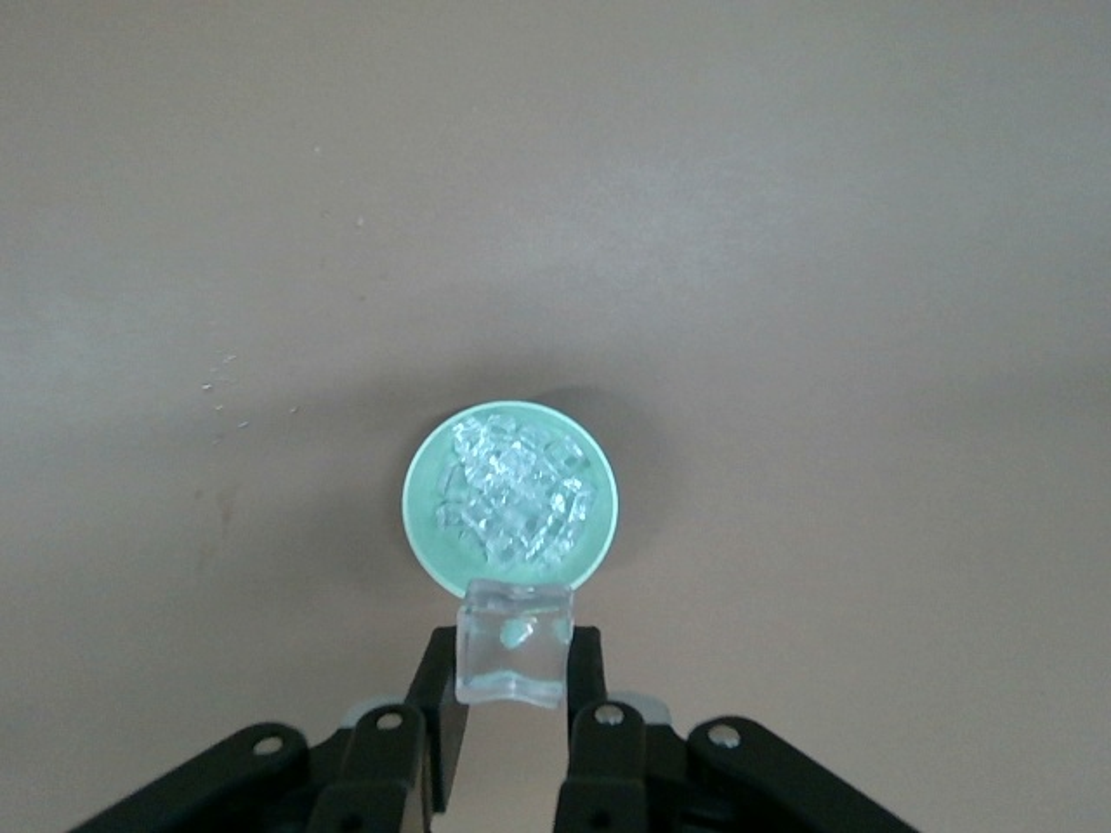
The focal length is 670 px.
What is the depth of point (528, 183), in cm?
44.2
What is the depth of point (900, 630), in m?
0.499
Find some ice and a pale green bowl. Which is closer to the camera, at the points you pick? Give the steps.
Ice: at (514, 629), depth ≈ 14.3 cm
Pale green bowl: at (448, 563), depth ≈ 44.7 cm
Compare the depths: 14.3 < 44.7
Closer: ice
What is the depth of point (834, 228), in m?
0.450
